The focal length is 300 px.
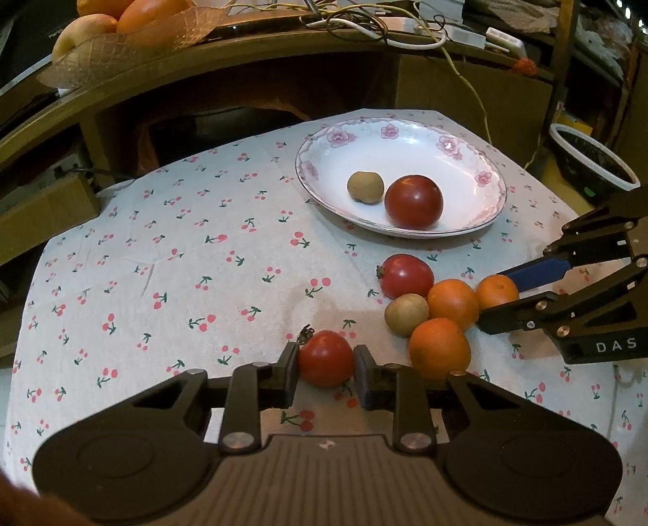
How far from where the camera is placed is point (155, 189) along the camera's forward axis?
277 mm

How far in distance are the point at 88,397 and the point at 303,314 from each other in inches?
6.26

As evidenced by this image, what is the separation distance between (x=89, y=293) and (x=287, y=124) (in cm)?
33.0

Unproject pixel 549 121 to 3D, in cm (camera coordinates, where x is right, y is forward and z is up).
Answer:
(54.2, 50.5, 38.7)

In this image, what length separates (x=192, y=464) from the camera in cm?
4.8

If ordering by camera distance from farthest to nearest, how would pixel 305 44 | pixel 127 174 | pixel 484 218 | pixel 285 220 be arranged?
1. pixel 127 174
2. pixel 305 44
3. pixel 285 220
4. pixel 484 218

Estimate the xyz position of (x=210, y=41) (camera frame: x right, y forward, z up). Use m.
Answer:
(-0.160, 0.295, 0.330)

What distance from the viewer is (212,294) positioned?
19.6 centimetres

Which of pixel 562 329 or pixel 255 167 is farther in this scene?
pixel 255 167

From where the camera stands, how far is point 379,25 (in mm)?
297

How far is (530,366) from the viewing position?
15.6cm

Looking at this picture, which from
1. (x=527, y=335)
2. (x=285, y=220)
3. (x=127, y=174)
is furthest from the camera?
(x=127, y=174)

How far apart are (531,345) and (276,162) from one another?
0.29 meters

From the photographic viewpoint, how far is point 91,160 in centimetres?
25.3

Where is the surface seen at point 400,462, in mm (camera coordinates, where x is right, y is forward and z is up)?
(15, 53, -37)

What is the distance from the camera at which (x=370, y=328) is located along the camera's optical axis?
18.1 centimetres

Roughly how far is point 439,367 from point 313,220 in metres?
0.15

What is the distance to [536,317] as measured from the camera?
12.6 cm

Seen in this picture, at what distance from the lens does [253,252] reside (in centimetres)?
21.9

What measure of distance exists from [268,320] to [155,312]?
0.272 feet

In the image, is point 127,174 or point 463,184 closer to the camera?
point 463,184

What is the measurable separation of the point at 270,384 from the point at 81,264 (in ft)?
0.79

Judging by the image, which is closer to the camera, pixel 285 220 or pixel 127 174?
pixel 285 220
